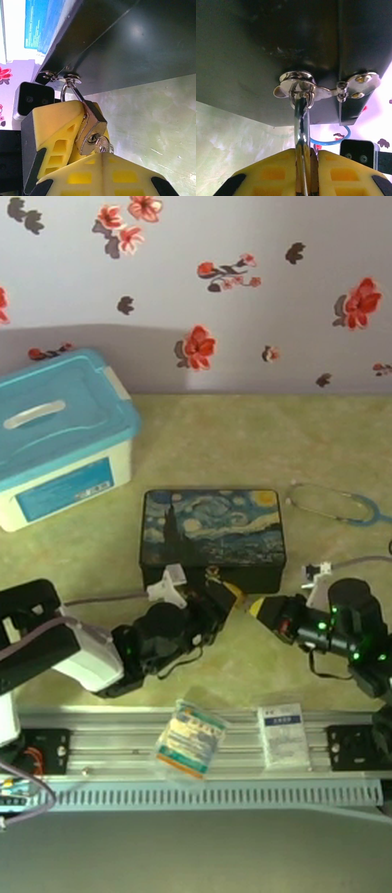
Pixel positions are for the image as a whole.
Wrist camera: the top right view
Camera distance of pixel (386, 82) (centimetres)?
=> approx. 63 centimetres
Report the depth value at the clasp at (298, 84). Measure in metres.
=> approx. 0.07 metres
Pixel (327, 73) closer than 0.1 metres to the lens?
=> yes
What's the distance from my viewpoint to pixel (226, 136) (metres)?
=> approx. 0.15 metres
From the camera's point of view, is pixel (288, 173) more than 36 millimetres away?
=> yes
